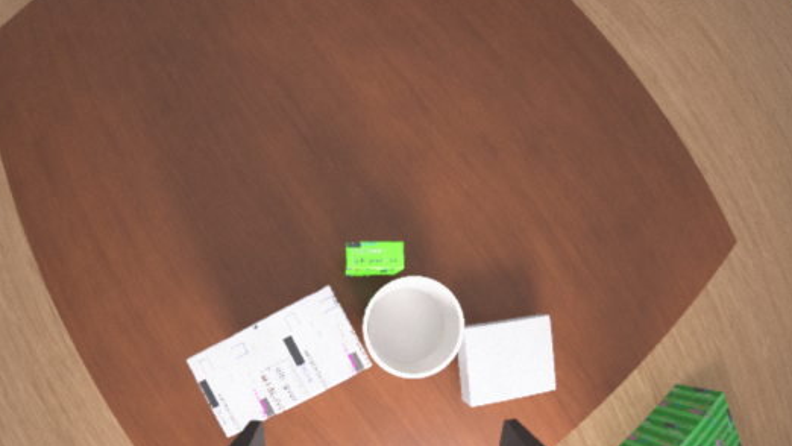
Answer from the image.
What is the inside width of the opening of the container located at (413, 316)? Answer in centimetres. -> 9 cm
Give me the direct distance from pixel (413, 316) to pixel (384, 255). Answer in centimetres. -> 10 cm
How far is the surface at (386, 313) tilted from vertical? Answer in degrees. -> 90°
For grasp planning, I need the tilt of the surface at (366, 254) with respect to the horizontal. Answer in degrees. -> 0°
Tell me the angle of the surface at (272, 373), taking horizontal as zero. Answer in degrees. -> 0°
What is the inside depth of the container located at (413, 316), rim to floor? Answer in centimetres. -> 5 cm
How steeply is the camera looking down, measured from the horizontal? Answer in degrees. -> 76°
